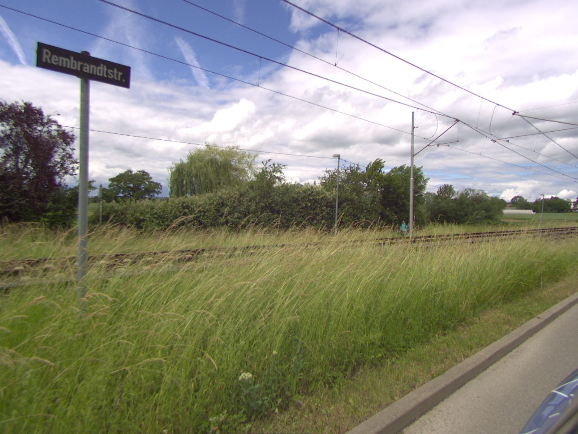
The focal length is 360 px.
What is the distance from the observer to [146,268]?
29.0ft

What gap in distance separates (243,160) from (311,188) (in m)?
32.3

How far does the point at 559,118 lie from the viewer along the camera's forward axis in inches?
775

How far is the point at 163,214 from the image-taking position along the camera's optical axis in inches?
809

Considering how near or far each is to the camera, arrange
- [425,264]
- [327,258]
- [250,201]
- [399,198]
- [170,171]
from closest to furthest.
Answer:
[327,258]
[425,264]
[250,201]
[399,198]
[170,171]

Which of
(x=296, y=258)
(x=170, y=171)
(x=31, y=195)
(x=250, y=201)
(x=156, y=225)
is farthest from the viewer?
(x=170, y=171)

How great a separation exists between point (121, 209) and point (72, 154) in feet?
12.7

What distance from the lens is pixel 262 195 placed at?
2819 centimetres

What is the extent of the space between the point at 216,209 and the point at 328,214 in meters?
10.4

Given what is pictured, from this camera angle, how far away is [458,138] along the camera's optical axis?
23200 mm

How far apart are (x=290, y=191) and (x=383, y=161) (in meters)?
13.0

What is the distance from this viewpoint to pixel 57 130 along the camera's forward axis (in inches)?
679

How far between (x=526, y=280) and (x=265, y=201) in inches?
789

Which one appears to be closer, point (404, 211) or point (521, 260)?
point (521, 260)

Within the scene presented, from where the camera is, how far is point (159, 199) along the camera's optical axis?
2186 centimetres

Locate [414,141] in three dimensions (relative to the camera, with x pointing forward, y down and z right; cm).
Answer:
(2566, -513, 890)

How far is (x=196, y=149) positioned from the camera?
192 feet

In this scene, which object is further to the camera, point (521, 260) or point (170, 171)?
point (170, 171)

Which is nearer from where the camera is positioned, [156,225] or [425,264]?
[425,264]

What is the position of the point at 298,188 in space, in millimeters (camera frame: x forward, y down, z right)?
(28317, -2182, 777)

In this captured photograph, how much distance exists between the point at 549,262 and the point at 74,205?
18988 millimetres

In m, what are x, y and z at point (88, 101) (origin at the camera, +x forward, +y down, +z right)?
(3.19, -1.01, -1.82)

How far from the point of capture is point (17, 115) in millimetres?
15558
